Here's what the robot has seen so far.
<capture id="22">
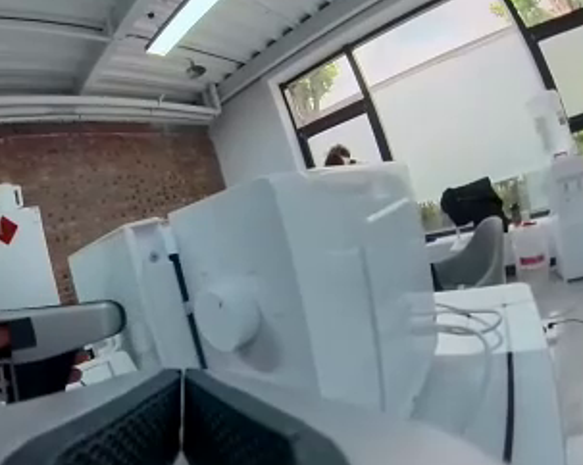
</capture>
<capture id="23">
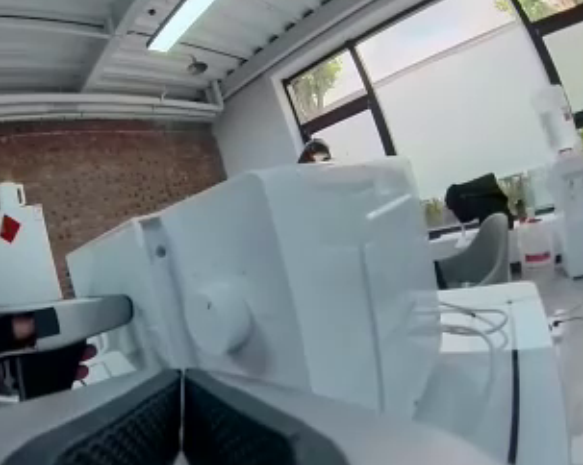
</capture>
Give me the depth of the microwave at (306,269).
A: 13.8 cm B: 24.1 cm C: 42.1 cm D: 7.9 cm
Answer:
A
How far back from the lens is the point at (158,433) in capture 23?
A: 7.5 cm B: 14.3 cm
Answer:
A
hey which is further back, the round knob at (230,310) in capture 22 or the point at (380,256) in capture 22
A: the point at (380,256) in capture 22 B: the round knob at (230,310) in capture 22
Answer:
A
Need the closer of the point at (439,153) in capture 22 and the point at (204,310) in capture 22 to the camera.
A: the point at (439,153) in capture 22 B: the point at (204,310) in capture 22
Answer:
B
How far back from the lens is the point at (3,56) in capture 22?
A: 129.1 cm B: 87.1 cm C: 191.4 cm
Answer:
A
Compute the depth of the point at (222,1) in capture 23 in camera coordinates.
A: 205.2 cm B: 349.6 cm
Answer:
A
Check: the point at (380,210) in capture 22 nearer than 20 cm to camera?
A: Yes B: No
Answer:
B
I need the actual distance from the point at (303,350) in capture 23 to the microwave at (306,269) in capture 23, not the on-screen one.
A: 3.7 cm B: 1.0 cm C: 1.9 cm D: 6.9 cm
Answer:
A
